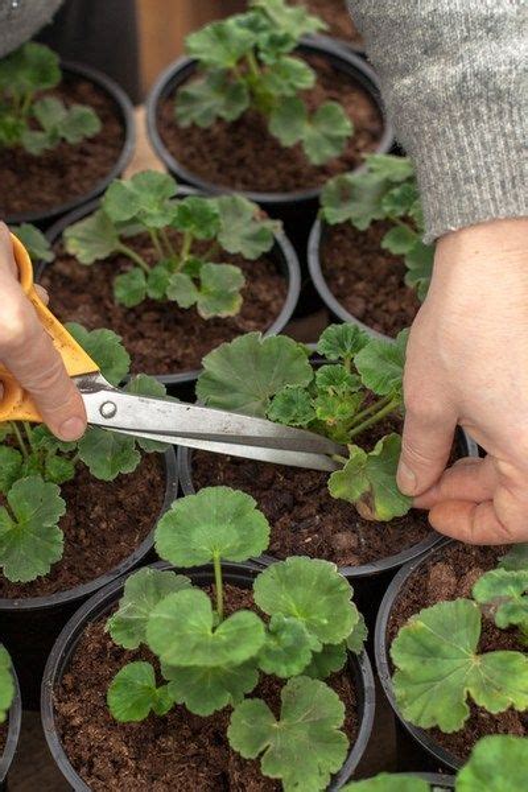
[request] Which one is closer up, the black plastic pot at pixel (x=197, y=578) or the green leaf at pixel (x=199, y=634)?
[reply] green leaf
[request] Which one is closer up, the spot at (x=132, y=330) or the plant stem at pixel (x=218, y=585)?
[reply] plant stem at pixel (x=218, y=585)
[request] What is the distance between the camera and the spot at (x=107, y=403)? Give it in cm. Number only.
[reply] 67
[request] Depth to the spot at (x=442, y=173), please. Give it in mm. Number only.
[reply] 621
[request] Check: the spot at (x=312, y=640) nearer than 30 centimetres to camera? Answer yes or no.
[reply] No.
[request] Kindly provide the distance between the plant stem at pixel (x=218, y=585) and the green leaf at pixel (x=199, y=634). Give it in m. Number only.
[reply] 0.04
